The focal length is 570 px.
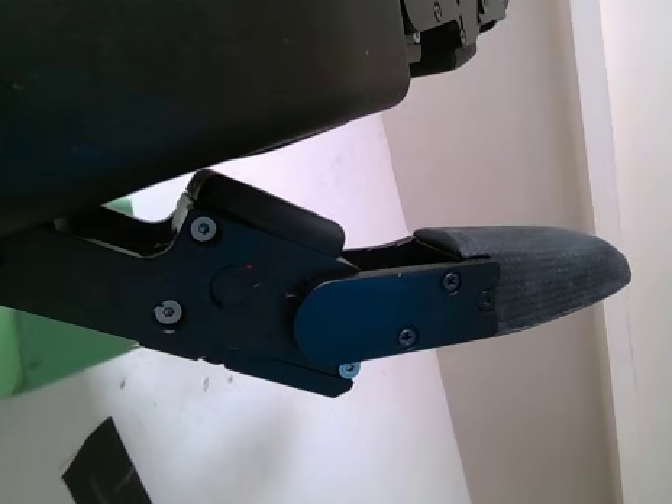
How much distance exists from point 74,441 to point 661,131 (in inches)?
21.17

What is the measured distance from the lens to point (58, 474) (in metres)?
0.19

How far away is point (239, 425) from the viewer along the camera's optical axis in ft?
0.90

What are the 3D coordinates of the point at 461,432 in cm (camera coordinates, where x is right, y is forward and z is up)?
(14.1, 64.0, -20.2)

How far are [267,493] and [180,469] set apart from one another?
0.222 ft

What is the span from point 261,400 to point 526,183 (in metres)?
0.34

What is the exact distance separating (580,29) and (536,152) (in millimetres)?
116

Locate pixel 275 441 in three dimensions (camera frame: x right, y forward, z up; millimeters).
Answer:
(-31, 301, -98)

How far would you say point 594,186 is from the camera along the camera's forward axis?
46.8cm

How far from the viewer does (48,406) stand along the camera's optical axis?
186mm

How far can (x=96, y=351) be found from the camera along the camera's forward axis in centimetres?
15.2

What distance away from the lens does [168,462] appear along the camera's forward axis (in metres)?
0.23

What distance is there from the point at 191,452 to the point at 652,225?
499 millimetres

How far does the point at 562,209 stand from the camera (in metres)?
0.52

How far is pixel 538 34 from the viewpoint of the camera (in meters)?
0.46

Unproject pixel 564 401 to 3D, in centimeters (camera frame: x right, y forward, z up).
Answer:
(24.0, 59.3, -15.7)

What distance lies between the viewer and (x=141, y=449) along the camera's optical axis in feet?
0.72
